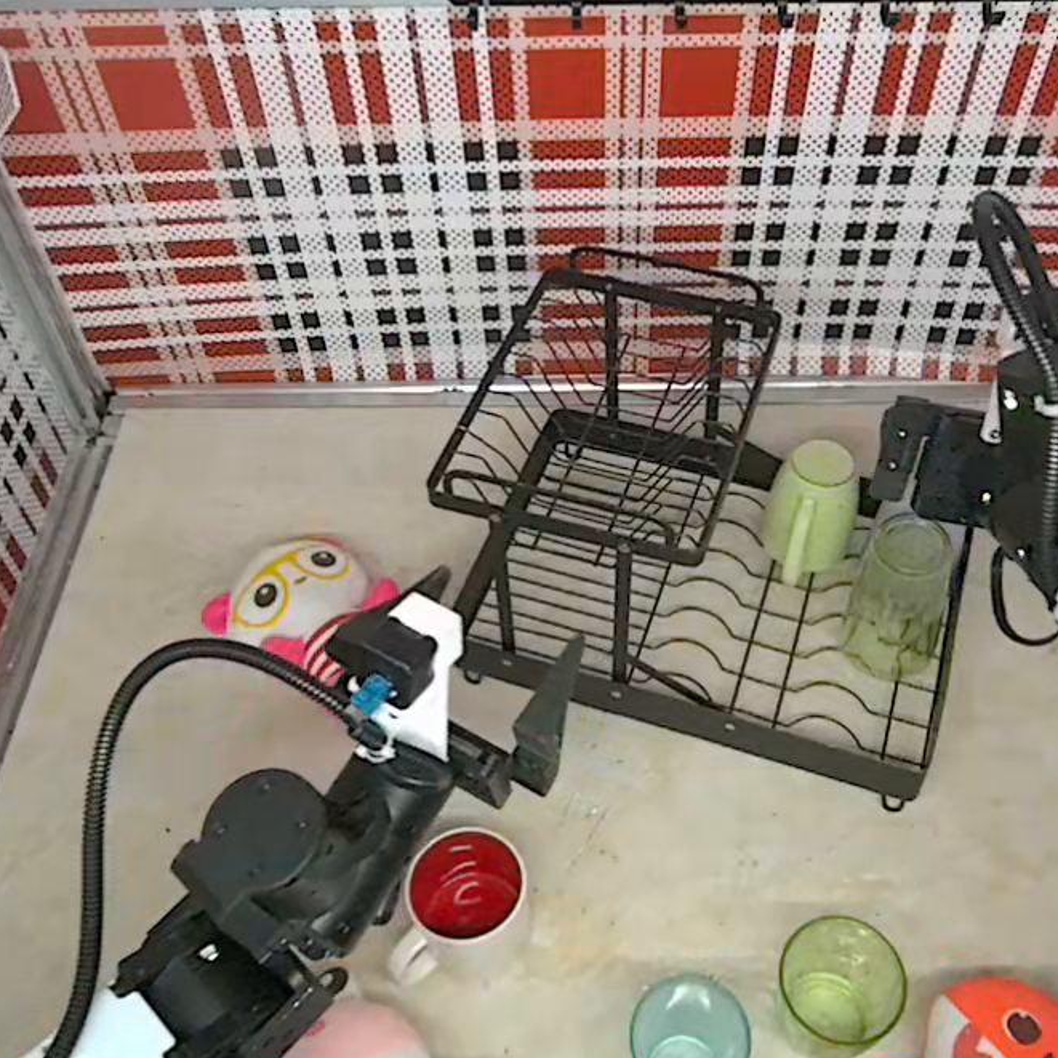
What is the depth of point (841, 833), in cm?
93.1
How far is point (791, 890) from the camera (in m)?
0.898
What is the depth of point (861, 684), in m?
1.005
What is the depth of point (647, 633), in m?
1.018
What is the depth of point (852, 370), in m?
1.277
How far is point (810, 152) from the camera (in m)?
1.074
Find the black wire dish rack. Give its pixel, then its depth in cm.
(621, 564), 82.3 cm
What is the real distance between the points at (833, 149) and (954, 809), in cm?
59.0
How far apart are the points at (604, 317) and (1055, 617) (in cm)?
52.9
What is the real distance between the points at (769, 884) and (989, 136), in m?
0.682
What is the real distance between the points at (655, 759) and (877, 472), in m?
0.354
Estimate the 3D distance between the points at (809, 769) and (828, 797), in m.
0.027
